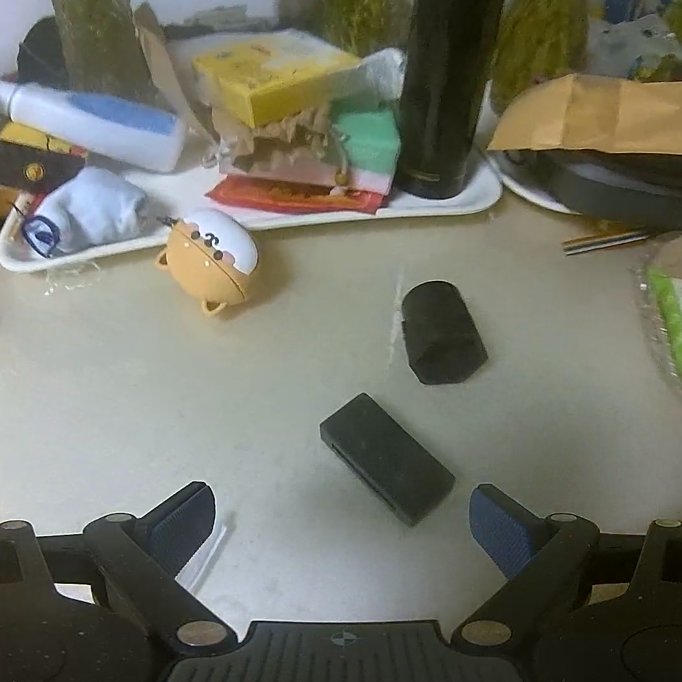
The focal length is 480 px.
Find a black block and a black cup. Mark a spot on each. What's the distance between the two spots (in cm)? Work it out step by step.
Black block: pixel (386, 458), depth ≈ 23.0 cm
Black cup: pixel (442, 332), depth ≈ 24.8 cm
Difference across the image ≈ 7.0 cm
Depth difference = 24.8 - 23.0 = 1.8 cm
Total distance = √(difference across the image² + depth difference²) = √(7.0² + 1.8²) = 7.2 cm
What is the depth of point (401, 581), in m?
0.211
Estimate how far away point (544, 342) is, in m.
0.296
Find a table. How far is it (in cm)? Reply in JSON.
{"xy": [121, 403], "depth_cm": 25.8}
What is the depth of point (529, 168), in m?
0.390
